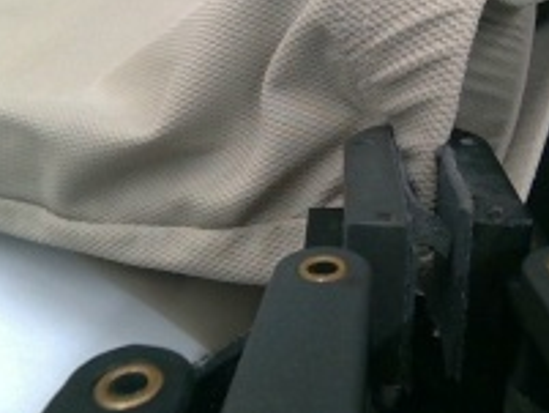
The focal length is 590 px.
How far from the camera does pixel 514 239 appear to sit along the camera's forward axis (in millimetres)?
75

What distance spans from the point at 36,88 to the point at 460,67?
0.149 m

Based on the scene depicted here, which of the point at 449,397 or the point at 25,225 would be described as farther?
the point at 25,225

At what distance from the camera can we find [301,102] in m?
0.127

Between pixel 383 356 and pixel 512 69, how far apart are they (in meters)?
0.082

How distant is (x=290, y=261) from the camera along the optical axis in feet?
0.247

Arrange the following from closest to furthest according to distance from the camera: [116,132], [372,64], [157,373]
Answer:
1. [157,373]
2. [372,64]
3. [116,132]

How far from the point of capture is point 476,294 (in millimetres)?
78

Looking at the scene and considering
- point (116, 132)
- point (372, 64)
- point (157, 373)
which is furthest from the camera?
point (116, 132)

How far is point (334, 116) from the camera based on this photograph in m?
0.126

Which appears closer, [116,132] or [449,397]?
[449,397]

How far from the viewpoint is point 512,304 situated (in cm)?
7.4

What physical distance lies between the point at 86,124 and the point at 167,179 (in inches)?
1.02

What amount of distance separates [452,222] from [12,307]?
0.124 meters

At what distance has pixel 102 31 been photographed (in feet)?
0.709

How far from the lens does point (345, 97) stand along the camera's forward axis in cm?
12.2

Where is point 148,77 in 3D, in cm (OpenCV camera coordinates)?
(-3.4, -3.5, 16.7)

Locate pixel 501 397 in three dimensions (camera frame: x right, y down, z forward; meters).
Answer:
(0.031, 0.026, 0.080)

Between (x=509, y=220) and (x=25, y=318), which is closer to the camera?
(x=509, y=220)

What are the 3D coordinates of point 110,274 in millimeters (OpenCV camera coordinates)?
(-44, 18, 170)

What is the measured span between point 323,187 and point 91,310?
7.2 cm

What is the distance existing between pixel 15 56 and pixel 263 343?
0.182m

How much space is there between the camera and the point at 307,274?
0.073m
